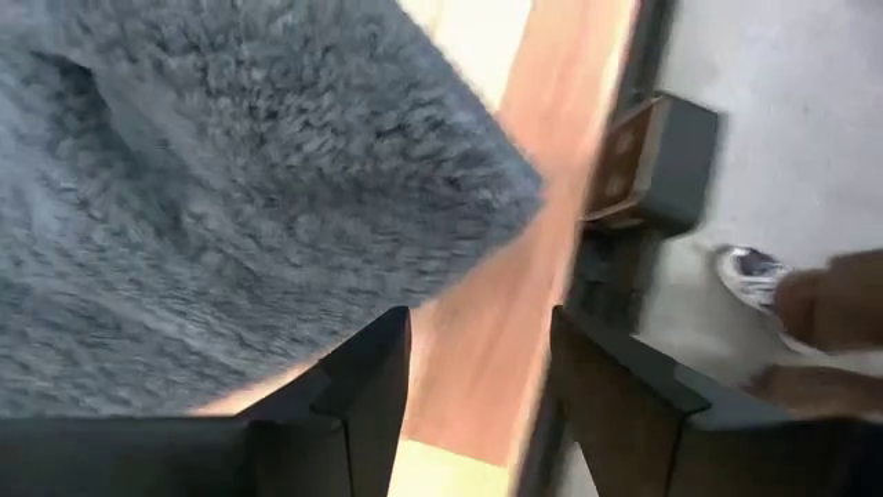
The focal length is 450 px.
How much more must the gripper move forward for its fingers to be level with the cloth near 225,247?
Roughly 4.2cm
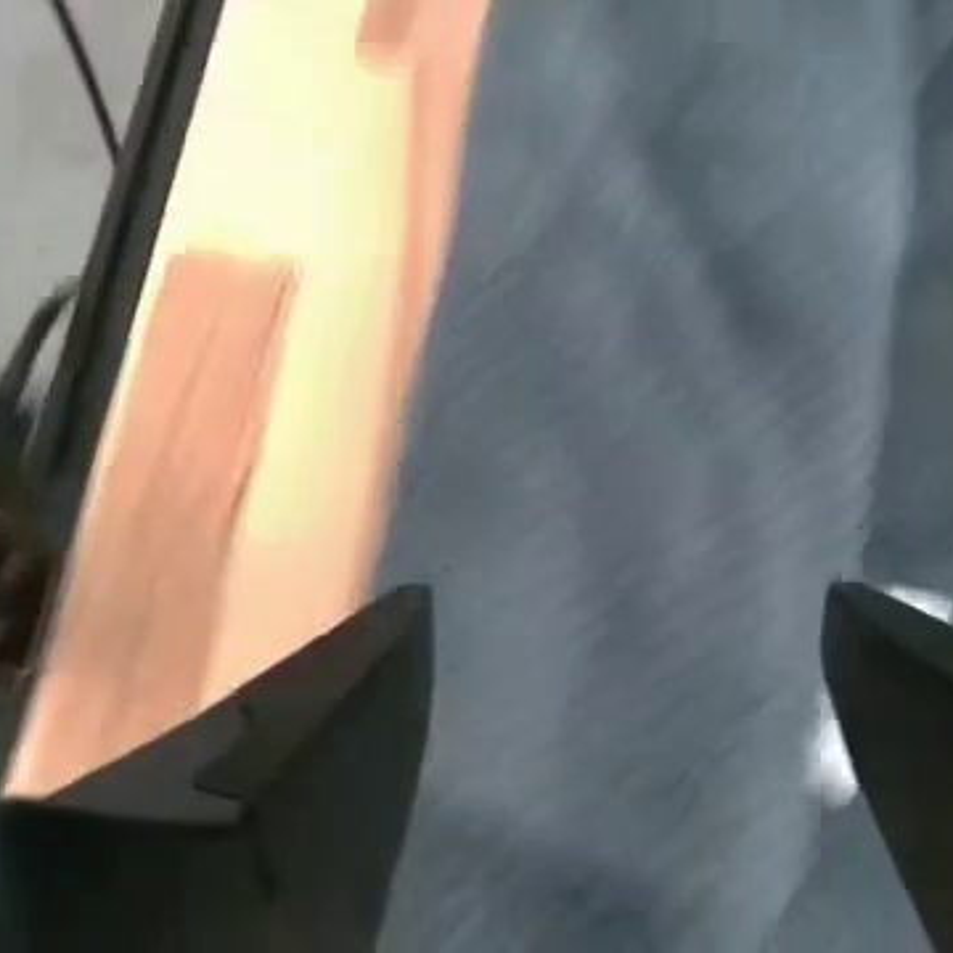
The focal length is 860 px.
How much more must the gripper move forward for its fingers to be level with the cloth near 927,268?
Roughly 19.3cm
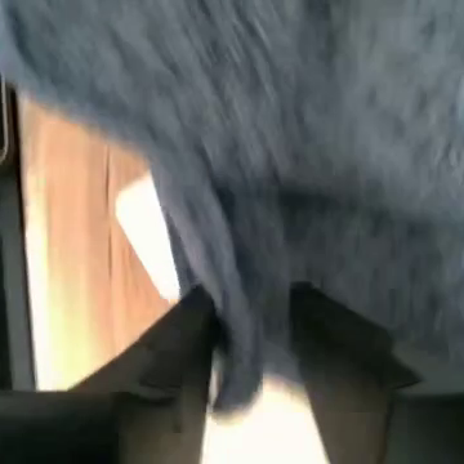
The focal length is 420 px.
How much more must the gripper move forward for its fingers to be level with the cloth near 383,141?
Roughly 2.3cm
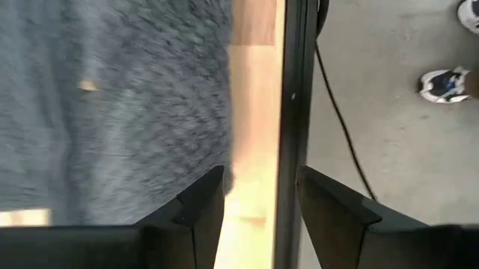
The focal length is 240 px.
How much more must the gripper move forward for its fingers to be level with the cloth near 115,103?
Roughly 7.5cm
